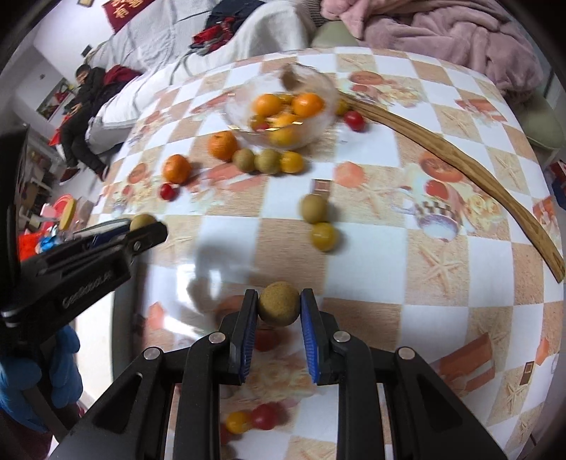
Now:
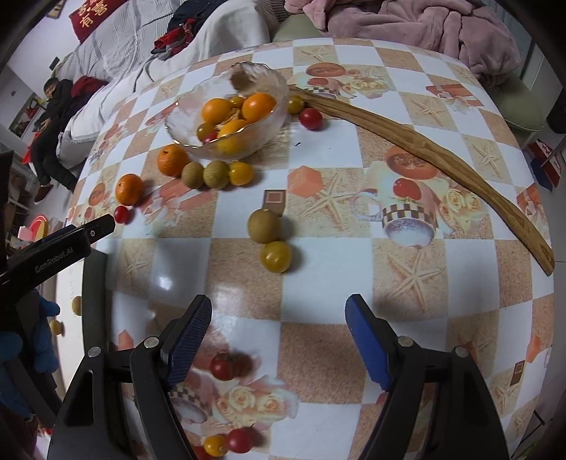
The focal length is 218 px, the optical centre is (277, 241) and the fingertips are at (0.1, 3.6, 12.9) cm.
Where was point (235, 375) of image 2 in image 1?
[272, 347]
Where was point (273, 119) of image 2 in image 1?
[324, 117]
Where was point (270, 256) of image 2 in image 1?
[319, 236]
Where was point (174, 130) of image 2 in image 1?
[231, 117]
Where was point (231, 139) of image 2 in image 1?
[285, 131]
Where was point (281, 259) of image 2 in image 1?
[328, 239]
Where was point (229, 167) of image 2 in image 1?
[281, 156]
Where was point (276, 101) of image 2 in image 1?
[323, 102]
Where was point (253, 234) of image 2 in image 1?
[306, 214]
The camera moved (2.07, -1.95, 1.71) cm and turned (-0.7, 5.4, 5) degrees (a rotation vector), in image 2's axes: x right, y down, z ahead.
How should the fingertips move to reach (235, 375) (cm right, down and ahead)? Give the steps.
Same point in image 1: (272, 347)
Lens distortion: too large to triangulate
Estimated depth ≈ 13.5 cm
Right of the camera ≈ -3.1 cm
Down from the camera ≈ 9.8 cm
From the fingertips = (right, down, depth) − fingertips = (-3.1, 9.8, 13.5) − (0.1, 3.6, 12.9) = (-3.2, 6.2, 0.6) cm
Is that point where the fingertips would close? no
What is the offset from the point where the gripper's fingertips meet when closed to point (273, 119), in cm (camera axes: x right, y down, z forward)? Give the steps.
Same point in image 1: (324, 117)
Lens distortion: too large to triangulate
Estimated depth ≈ 16.0 cm
Right of the camera ≈ -0.3 cm
Down from the camera ≈ -10.1 cm
From the fingertips = (right, down, depth) − fingertips = (-0.3, -10.1, 16.0) − (0.1, 3.6, 12.9) = (-0.4, -13.7, 3.1) cm
Is that point where the fingertips would close? no
